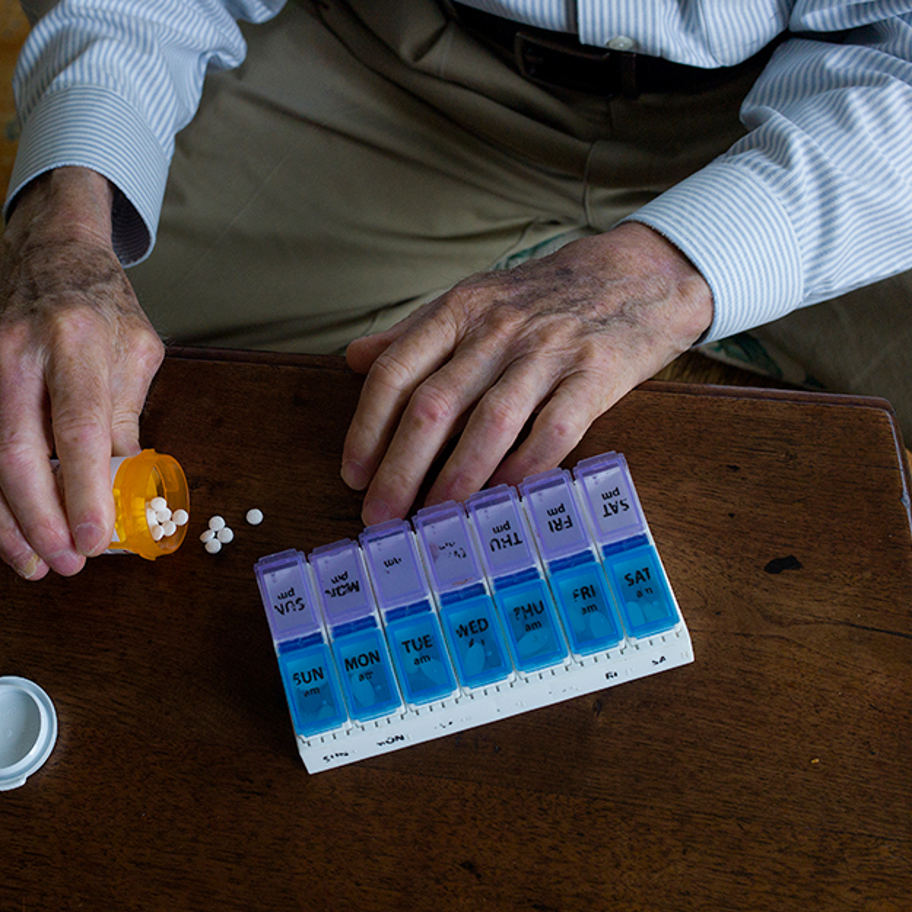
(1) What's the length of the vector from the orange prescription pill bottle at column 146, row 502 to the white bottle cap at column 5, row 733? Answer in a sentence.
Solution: Measured point to point, the orange prescription pill bottle at column 146, row 502 and the white bottle cap at column 5, row 733 are 11.1 cm apart.
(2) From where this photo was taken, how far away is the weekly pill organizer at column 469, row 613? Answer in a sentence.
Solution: The z-distance from the camera to the weekly pill organizer at column 469, row 613 is 42.1 cm.
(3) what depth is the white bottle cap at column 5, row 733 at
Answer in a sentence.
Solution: The white bottle cap at column 5, row 733 is at a depth of 44.5 cm.
